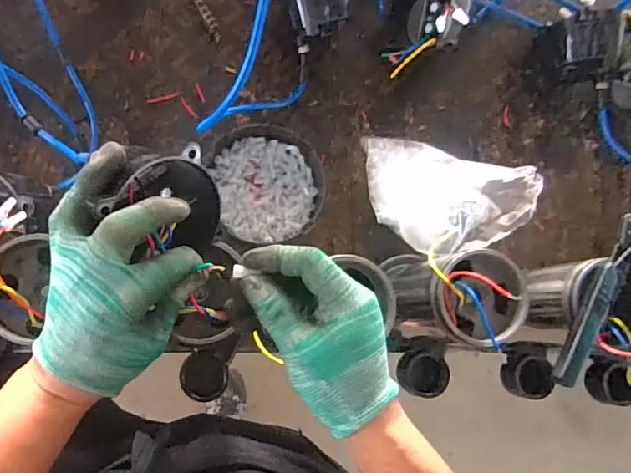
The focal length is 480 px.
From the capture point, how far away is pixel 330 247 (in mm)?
619

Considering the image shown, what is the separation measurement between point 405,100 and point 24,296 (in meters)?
0.524

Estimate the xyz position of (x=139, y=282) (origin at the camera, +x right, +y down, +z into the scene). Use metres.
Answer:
(-0.116, 0.031, 0.301)

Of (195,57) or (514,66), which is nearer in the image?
(195,57)

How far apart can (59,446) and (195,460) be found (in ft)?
0.474

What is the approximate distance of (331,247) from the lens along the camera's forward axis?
620 mm

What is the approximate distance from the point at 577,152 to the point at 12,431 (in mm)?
757

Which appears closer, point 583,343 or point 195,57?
point 583,343

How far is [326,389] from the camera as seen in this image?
1.029ft

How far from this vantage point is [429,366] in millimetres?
587

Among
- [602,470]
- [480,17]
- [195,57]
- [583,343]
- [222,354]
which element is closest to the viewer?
[583,343]

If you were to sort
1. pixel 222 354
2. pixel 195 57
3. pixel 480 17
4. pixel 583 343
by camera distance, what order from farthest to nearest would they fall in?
pixel 480 17 → pixel 195 57 → pixel 222 354 → pixel 583 343

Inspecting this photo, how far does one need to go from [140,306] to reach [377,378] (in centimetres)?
16.6

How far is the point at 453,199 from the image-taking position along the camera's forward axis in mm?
562

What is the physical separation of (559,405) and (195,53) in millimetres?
1426

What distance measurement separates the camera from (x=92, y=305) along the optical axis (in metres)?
0.287

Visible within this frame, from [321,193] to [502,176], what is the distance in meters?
0.201

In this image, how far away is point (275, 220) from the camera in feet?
1.909

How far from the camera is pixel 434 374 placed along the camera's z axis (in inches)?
23.15

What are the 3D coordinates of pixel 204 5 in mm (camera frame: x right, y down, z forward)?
(-144, -291, 619)

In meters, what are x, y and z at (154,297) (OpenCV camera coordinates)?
(-0.108, 0.041, 0.308)

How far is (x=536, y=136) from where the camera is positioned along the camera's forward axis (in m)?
0.713
